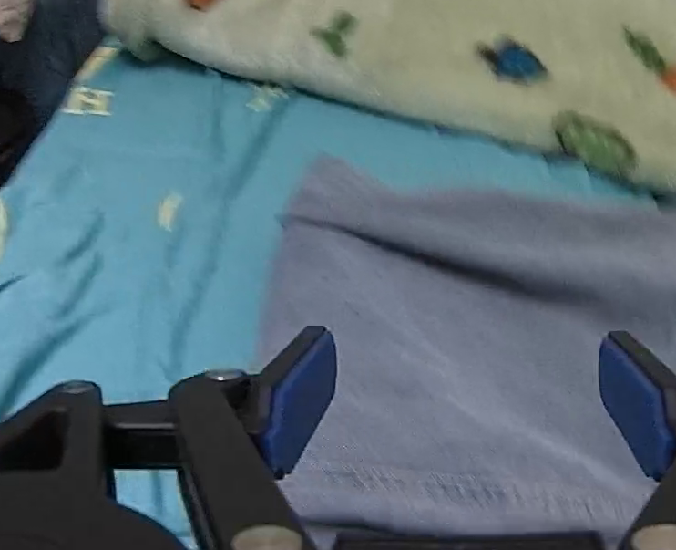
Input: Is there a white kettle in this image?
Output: no
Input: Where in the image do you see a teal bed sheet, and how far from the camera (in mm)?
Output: (107, 253), 419 millimeters
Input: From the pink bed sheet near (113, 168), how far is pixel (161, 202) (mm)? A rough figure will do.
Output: pink bed sheet not found
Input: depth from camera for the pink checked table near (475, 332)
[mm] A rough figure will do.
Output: pink checked table not found
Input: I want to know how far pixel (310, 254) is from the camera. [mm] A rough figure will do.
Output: 353
